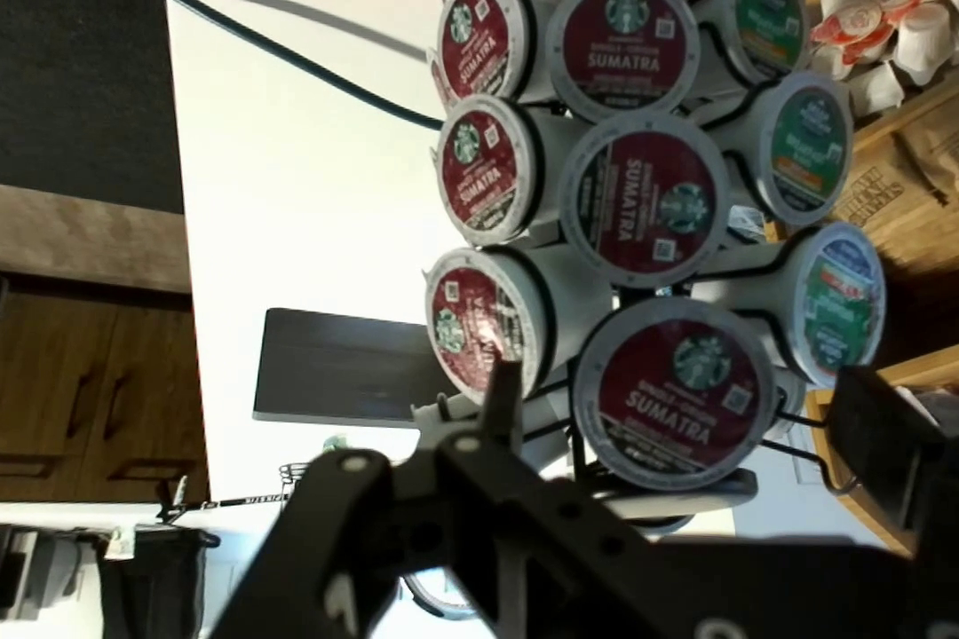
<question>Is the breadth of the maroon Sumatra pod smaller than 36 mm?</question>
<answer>No.</answer>
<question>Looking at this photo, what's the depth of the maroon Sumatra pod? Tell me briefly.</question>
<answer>From the lens, the maroon Sumatra pod is about 160 mm away.</answer>
